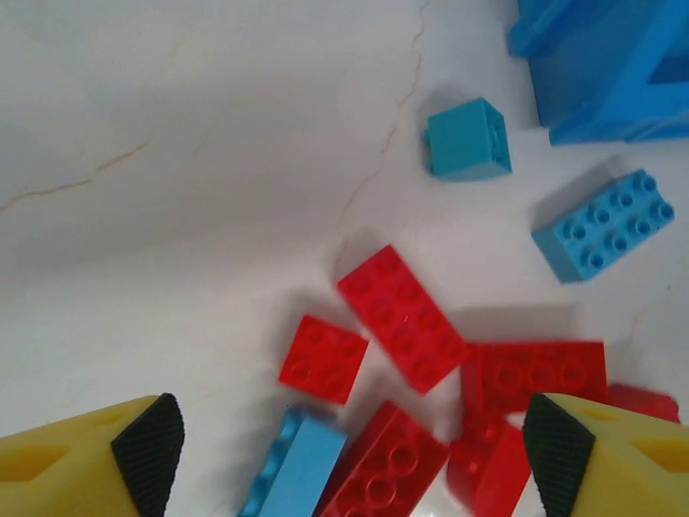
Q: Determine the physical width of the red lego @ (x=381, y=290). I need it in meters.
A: 0.030 meters
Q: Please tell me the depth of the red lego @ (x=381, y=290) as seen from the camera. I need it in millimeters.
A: 191 millimeters
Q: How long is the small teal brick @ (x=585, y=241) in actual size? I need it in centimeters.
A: 6.6 centimeters
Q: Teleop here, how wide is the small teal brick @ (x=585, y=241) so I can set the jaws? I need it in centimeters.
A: 3.2 centimeters
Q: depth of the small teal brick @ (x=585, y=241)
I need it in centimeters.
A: 20.8 centimeters
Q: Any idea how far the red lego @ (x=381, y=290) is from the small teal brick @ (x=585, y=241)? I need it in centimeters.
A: 10.6 centimeters
